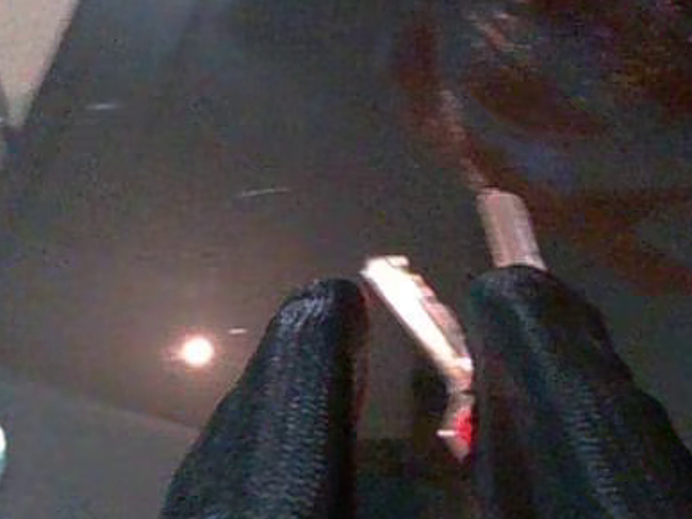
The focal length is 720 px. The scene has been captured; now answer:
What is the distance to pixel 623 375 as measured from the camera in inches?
2.92

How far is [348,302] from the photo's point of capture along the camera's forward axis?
0.089 meters

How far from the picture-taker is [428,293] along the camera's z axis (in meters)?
0.150

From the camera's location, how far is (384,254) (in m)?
0.160

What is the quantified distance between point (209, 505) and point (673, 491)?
4.0 cm

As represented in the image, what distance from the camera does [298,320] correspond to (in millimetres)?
82

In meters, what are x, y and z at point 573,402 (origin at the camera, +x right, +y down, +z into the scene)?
(0.022, 0.014, 0.069)

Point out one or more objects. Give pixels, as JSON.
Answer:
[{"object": "red tag", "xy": [439, 329]}]

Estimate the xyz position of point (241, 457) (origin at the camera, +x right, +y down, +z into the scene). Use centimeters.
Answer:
(-0.9, 1.8, 6.6)

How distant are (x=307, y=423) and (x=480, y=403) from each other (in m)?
0.035

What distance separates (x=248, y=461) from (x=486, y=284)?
0.139ft

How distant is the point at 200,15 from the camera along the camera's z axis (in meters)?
0.204

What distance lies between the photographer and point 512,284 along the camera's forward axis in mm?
90

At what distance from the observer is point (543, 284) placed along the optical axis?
0.294 feet
